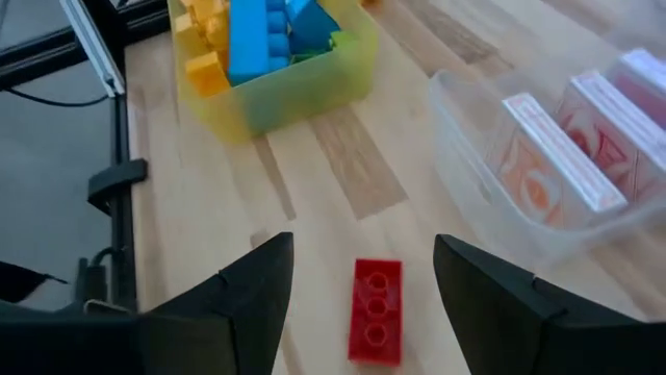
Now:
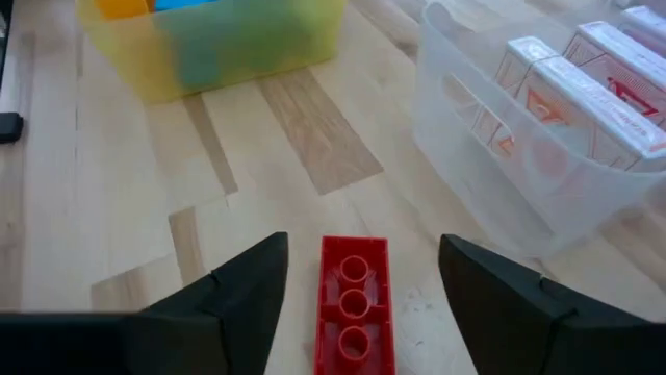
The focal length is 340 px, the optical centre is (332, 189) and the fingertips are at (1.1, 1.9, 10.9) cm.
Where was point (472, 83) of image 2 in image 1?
[464, 149]
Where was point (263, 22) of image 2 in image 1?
[310, 79]
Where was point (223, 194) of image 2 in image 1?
[286, 220]
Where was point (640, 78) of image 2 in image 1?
[615, 130]
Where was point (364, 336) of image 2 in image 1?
[383, 330]
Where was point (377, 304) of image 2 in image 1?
[393, 308]
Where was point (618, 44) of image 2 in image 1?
[603, 97]
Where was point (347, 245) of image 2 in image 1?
[373, 264]
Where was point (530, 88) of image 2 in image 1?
[519, 140]
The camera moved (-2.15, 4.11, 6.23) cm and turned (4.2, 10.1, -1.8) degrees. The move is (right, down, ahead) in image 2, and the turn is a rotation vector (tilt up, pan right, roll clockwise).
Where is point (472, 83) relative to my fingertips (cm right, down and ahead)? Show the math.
Match in image 1: (464, 149)
Lens distortion: small
Without the rotation = (464, 149) rotated by (-4.2, -10.1, 1.8) degrees = (399, 179)
Shift in y = 179 - 83 = 96 px
Pixels from centre = 179 - 189 = -10 px
Depth = (focal length · move down - pixels from centre · move ahead) / shift = (340 · 4.11 - (-10) · 6.23) / 96 = (1397.4 - (-62.3)) / 96 = 1459.7 / 96 = 15.2 cm
Right of the camera = (x - centre x) · depth / focal length = (472 - 332) · 15.2 / 340 = 6.3 cm
Down from the camera = (y - centre y) · depth / focal length = (83 - 189) · 15.2 / 340 = -4.7 cm
Offset = (right, down, depth) - fingertips = (6.3, -4.7, 15.2) - (1.1, 1.9, 10.9) = (5.2, -6.6, 4.3) cm
If I closed now, would that point be between the fingertips? no
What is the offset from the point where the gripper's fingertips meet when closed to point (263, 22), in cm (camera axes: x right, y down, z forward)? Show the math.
Match in image 1: (310, 79)
Lens distortion: small
Without the rotation = (310, 79) rotated by (-4.2, -10.1, 1.8) degrees = (253, 102)
Shift in y = 102 - 22 = 80 px
Pixels from centre = 102 - 189 = -87 px
Depth = (focal length · move down - pixels from centre · move ahead) / shift = (340 · 4.11 - (-87) · 6.23) / 80 = (1397.4 - (-542.01)) / 80 = 1939.41 / 80 = 24.2 cm
Right of the camera = (x - centre x) · depth / focal length = (263 - 332) · 24.2 / 340 = -4.9 cm
Down from the camera = (y - centre y) · depth / focal length = (22 - 189) · 24.2 / 340 = -11.9 cm
Offset = (right, down, depth) - fingertips = (-4.9, -11.9, 24.2) - (1.1, 1.9, 10.9) = (-6.0, -13.8, 13.3) cm
If I closed now, would that point be between the fingertips? no
